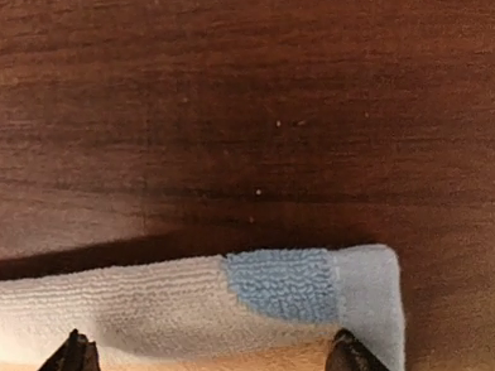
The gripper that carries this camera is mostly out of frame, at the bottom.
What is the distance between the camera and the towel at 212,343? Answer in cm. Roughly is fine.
10
